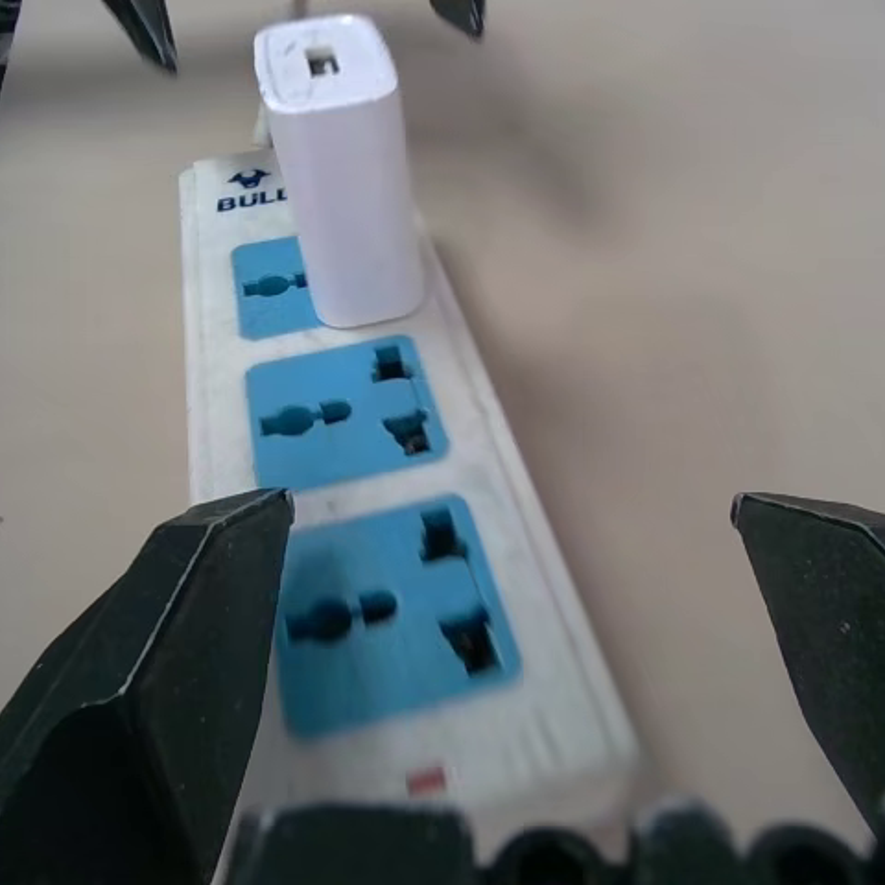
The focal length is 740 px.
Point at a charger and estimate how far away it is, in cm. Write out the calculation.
Position in the image: (327, 78)
Endpoints: (285, 184), (407, 153)
Size in the image = sqrt((407 - 285)**2 + (184 - 153)**2) = 126 px
Actual size ~ 2.3 cm
Distance from the camera = focal length * actual size / size in the image = 740 * 2.3 / 126 = 13.5 cm
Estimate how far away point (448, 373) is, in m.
0.150
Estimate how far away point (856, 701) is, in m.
0.076
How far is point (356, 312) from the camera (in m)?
0.154
